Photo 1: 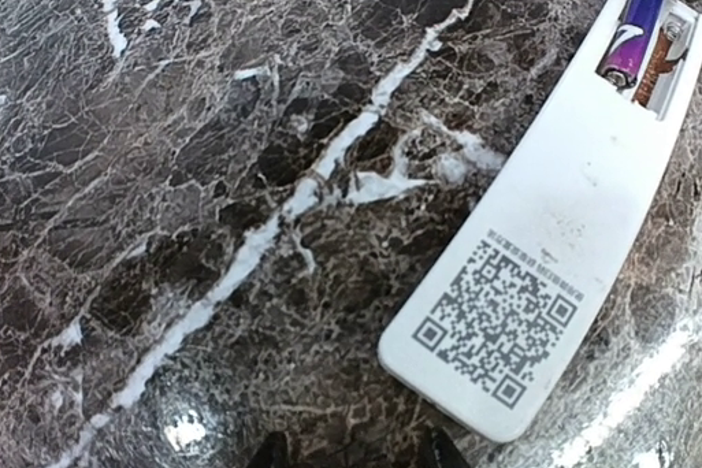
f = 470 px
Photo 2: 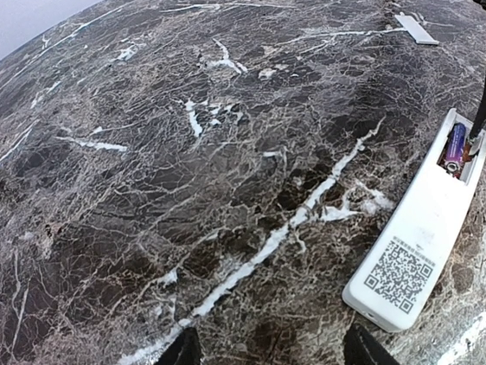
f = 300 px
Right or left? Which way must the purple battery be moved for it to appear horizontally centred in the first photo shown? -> left
